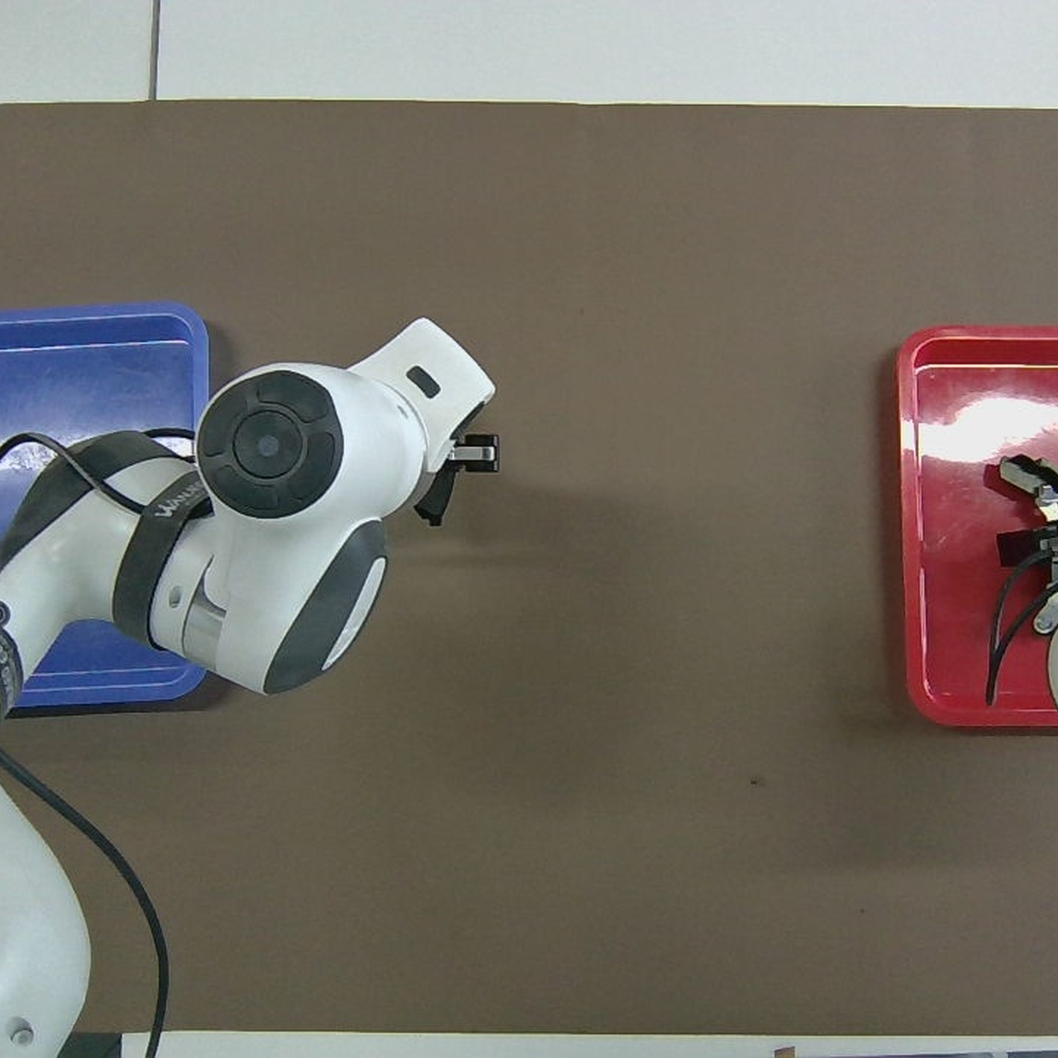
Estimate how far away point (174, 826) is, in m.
0.83
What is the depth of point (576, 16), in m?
0.92
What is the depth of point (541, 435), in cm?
87.2
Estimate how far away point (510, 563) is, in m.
0.85
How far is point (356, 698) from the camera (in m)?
0.84
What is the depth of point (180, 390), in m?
0.87
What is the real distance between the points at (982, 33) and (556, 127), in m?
0.40
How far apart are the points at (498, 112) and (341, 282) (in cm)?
20.7
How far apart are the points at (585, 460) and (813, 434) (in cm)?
19.9
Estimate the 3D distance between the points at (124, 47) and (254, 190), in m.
0.19
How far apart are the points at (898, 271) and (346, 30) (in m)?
0.54
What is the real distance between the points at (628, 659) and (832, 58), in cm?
57.4
